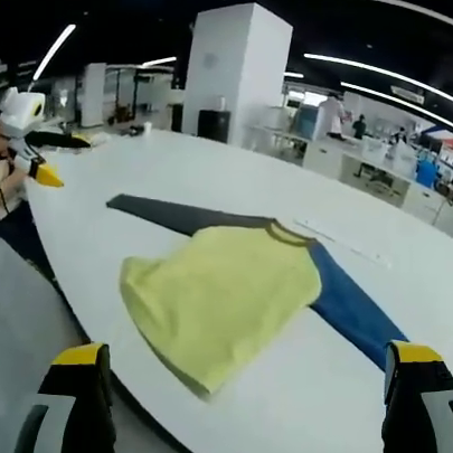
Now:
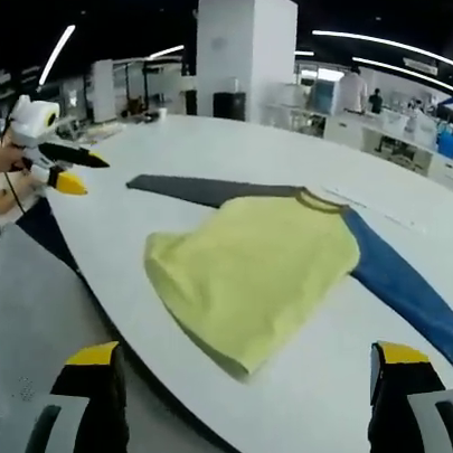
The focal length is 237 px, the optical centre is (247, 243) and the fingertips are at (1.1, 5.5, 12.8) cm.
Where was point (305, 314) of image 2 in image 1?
[260, 346]
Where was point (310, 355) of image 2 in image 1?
[266, 380]
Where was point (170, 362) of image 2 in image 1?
[141, 380]
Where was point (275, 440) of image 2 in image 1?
out of view
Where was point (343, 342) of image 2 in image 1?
[299, 369]
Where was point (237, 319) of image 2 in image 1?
[201, 345]
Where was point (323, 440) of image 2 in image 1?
out of view
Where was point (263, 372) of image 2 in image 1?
[223, 393]
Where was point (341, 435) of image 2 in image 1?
[298, 449]
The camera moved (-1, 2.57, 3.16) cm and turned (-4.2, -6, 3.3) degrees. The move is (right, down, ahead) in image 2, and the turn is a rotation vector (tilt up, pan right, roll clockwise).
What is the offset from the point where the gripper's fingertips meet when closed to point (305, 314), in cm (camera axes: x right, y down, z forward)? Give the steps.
Same point in image 1: (260, 346)
Lens distortion: too large to triangulate
Estimated depth: about 29.8 cm
Right of the camera: about 7.8 cm
Down from the camera: about 9.4 cm
Offset = (right, down, depth) - fingertips = (7.8, 9.4, 29.8) - (1.1, 5.5, 12.8) = (6.7, 3.9, 17.0) cm
Between the fingers? no
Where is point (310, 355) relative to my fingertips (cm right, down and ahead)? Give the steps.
Same point in image 1: (266, 380)
Lens distortion: too large to triangulate
Estimated depth: about 25.5 cm
Right of the camera: about 7.6 cm
Down from the camera: about 13.3 cm
Offset = (right, down, depth) - fingertips = (7.6, 13.3, 25.5) - (1.1, 5.5, 12.8) = (6.5, 7.8, 12.7) cm
Between the fingers? no
